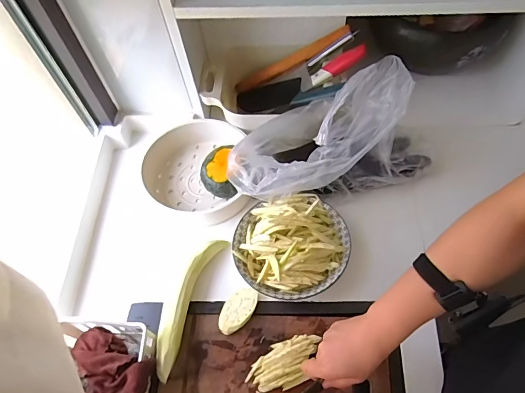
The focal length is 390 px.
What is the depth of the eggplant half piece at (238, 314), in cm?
65.1
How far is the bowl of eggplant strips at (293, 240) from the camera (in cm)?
65.7
